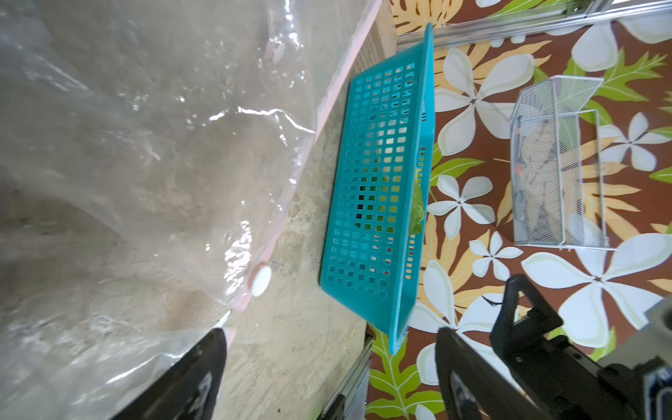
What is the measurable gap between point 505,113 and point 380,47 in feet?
1.06

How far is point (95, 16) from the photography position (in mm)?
97

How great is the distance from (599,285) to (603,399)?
15.61 inches

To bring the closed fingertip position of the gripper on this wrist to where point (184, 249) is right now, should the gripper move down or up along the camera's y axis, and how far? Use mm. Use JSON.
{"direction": "up", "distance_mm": 27}

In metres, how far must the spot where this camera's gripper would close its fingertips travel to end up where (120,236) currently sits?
0.11

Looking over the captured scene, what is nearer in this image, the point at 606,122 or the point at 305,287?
the point at 305,287

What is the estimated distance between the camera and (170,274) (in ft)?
0.44

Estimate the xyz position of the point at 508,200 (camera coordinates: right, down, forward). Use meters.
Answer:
(0.381, -0.014, 0.516)

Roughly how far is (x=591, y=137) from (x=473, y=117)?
0.713ft

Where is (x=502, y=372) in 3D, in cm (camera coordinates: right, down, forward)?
(33.7, 31.1, 47.2)

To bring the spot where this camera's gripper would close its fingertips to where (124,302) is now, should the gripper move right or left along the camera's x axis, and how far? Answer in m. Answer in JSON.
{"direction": "left", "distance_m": 0.103}

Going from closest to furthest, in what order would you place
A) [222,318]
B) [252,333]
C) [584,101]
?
[222,318] → [252,333] → [584,101]

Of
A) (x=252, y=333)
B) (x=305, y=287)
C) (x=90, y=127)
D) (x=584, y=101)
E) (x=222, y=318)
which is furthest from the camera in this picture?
(x=584, y=101)

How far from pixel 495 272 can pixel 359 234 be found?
416mm

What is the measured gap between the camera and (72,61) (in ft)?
0.30

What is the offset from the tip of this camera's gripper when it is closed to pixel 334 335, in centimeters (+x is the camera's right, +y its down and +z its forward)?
(0.0, 13.8, 27.3)

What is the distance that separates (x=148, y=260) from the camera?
0.12 meters

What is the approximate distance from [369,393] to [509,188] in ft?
1.89

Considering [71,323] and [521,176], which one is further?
[521,176]

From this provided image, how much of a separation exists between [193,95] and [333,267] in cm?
21.3

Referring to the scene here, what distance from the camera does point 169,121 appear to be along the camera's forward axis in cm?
12.5

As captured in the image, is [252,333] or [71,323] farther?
[252,333]

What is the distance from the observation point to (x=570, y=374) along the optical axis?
199 millimetres

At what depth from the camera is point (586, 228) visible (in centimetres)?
45.8

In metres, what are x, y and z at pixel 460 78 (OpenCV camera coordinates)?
(0.312, -0.301, 0.585)

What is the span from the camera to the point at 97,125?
0.328 feet

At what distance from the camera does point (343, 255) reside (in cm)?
28.0
